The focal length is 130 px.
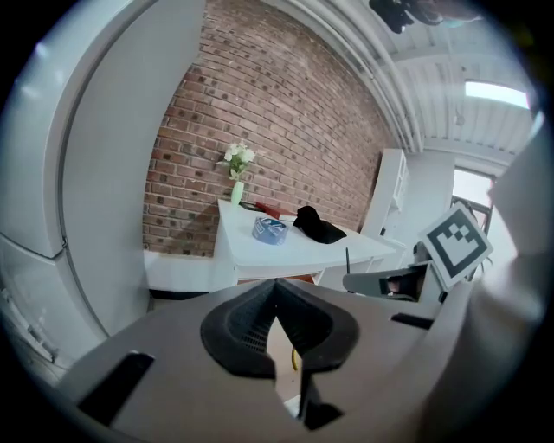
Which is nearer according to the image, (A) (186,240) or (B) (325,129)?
(A) (186,240)

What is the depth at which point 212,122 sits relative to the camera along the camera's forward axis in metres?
0.56

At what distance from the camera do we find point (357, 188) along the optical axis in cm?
138.9

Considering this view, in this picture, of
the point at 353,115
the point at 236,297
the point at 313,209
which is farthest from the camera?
the point at 353,115

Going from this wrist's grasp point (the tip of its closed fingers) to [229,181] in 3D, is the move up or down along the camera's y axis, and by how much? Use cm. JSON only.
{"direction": "up", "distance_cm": 27.3}

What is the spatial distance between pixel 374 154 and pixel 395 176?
40.1 cm

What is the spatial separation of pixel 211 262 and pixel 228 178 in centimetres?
54.4

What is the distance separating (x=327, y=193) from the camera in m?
1.15

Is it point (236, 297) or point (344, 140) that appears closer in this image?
point (236, 297)

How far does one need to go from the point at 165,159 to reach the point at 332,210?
1.38m

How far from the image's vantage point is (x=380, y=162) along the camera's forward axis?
156.4 cm

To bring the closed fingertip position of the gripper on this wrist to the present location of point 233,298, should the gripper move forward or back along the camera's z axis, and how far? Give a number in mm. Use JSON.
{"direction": "back", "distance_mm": 34}

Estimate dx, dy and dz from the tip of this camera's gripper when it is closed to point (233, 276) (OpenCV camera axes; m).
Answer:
(-0.108, 0.079, 0.170)

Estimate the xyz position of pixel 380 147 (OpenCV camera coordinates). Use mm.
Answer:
(1526, -1060, 1478)

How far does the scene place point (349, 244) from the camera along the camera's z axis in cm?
58.0

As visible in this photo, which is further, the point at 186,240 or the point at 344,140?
the point at 344,140

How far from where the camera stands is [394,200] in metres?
1.41

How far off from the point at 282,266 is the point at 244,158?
22.90 inches

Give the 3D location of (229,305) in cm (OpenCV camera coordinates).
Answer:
(-2.7, 5.1, 6.6)

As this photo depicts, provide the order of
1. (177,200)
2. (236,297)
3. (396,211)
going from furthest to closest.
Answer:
(396,211), (177,200), (236,297)

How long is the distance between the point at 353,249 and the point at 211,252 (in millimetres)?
808

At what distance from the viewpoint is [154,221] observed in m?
0.56

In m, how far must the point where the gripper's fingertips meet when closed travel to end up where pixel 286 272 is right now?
0.26

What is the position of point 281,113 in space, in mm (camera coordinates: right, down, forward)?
(33, -695, 721)

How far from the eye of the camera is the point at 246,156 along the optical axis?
0.63 meters

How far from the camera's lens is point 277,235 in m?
0.30

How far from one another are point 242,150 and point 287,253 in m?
0.57
